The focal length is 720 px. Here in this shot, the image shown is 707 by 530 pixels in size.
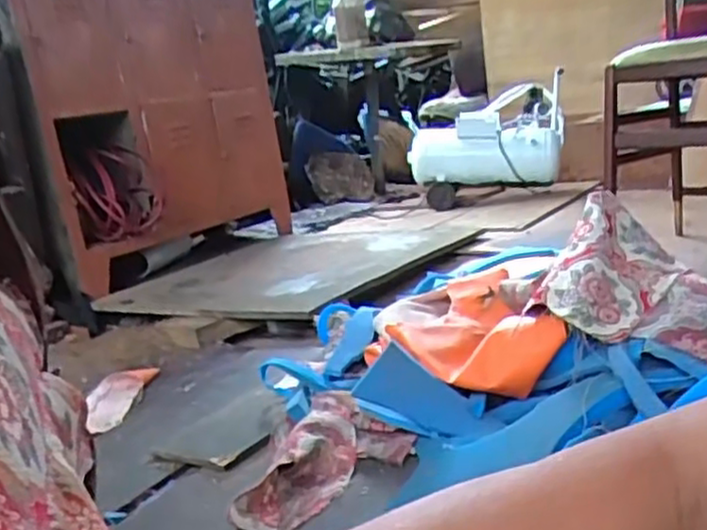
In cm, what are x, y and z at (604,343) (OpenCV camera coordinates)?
(32.2, 10.1, 90.0)

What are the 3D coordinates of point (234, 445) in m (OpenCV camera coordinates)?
(-0.180, 0.276, 1.105)

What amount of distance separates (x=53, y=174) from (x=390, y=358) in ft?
5.15

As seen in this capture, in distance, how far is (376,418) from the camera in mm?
1061

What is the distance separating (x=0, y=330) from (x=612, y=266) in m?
0.79

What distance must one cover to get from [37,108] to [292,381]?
1.39 meters

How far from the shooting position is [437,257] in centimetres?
201.7

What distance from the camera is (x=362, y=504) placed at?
2.988ft

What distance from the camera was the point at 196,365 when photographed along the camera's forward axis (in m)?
1.62

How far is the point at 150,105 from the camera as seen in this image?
239.9 centimetres

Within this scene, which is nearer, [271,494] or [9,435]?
[9,435]

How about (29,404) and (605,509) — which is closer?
(605,509)

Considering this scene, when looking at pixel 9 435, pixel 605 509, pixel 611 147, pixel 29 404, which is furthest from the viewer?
pixel 611 147

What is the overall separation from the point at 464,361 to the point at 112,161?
1703 mm

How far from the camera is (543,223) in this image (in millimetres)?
2406

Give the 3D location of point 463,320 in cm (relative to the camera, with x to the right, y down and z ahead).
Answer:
(18.5, 9.4, 119.4)

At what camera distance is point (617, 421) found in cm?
83.5

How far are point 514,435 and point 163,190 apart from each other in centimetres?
189.3

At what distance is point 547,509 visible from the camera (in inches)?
11.24

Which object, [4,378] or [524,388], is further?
[524,388]

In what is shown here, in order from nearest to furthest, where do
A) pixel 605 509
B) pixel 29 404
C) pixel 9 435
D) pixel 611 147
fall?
pixel 605 509 → pixel 9 435 → pixel 29 404 → pixel 611 147

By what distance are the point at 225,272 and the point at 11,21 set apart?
969 millimetres

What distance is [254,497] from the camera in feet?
3.04
